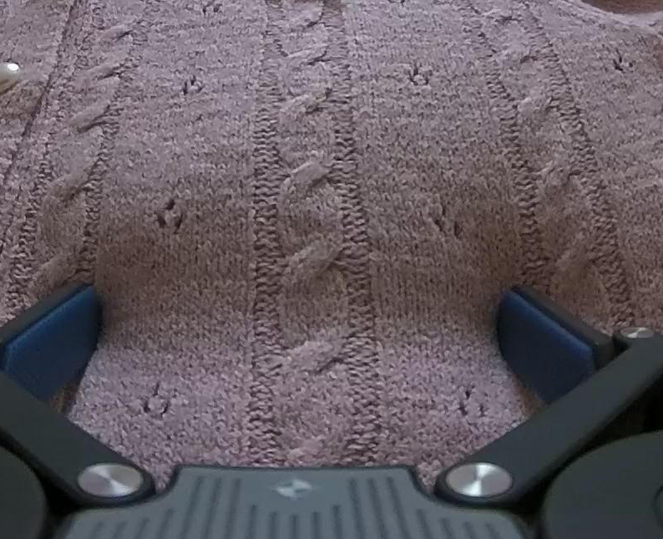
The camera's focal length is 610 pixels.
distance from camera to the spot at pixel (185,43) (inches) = 7.9
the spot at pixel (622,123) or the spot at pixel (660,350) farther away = spot at pixel (622,123)
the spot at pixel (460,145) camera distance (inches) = 6.6
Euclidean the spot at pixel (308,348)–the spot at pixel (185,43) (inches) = 4.8
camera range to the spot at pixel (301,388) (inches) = 5.2
